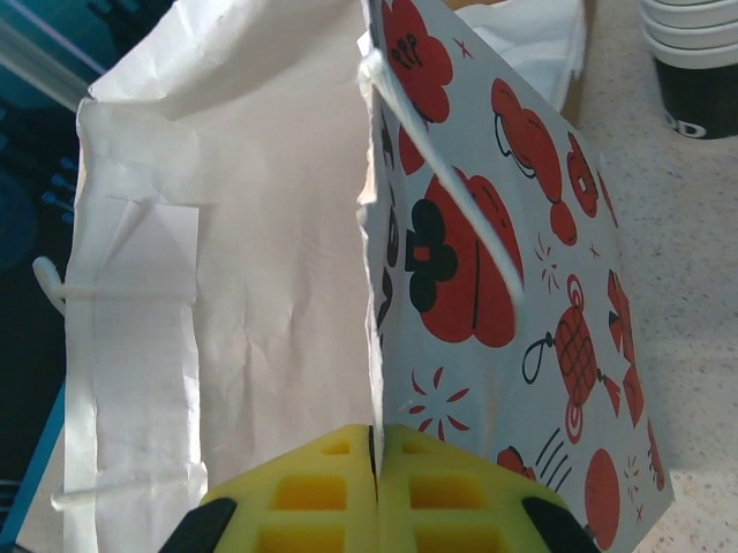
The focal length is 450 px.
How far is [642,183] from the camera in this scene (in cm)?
36.9

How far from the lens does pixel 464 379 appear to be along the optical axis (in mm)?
119

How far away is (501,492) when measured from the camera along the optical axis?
64 millimetres

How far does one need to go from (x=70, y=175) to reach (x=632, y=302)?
89.5cm

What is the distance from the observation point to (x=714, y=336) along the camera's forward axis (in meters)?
0.30

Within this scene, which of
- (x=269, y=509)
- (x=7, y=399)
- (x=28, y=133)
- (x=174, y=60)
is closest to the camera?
(x=269, y=509)

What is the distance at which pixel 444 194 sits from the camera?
0.416 feet

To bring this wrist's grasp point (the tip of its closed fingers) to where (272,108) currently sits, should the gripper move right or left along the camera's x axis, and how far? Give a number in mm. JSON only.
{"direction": "left", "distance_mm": 42}

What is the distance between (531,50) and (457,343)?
0.41m

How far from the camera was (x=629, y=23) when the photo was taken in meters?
0.44

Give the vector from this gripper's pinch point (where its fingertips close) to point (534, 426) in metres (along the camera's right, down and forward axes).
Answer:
(0.052, 0.013, 0.054)

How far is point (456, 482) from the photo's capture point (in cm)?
7.1

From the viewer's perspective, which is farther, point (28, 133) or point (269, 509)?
point (28, 133)

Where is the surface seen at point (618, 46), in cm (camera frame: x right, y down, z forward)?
(24.2, -22.9, 43.6)

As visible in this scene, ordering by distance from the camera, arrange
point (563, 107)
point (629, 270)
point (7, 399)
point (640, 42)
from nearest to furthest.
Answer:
point (629, 270) < point (563, 107) < point (640, 42) < point (7, 399)

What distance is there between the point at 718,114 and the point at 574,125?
11.7cm

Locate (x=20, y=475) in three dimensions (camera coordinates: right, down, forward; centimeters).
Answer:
(-55.2, 30.6, 70.5)

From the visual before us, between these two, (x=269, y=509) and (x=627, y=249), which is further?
(x=627, y=249)

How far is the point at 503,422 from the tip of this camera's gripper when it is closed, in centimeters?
5.6

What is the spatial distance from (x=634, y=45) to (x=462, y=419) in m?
0.47

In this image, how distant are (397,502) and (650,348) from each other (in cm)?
32.2

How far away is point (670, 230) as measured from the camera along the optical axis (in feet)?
1.12

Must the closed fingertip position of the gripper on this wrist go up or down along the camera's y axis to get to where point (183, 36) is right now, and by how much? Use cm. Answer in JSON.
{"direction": "up", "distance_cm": 11.2}

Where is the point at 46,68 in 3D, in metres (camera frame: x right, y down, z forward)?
(-0.552, -0.363, 0.761)

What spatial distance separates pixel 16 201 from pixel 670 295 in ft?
2.97

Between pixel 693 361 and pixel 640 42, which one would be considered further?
pixel 640 42

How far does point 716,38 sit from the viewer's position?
0.862 ft
